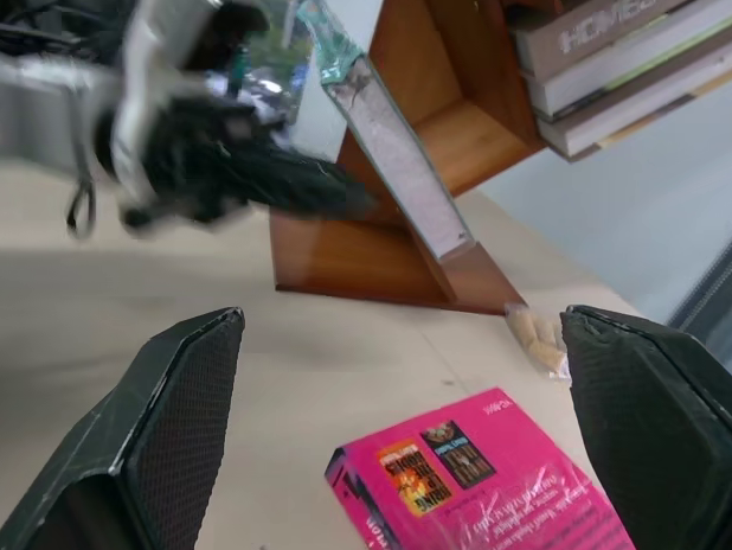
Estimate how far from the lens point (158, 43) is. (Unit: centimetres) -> 21.2 centimetres.
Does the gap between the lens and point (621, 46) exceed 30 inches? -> No.
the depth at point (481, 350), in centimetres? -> 43.1 centimetres.
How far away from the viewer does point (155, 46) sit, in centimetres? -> 21.3 centimetres.
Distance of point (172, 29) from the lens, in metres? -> 0.211 metres.
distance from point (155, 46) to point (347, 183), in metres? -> 0.108 metres.
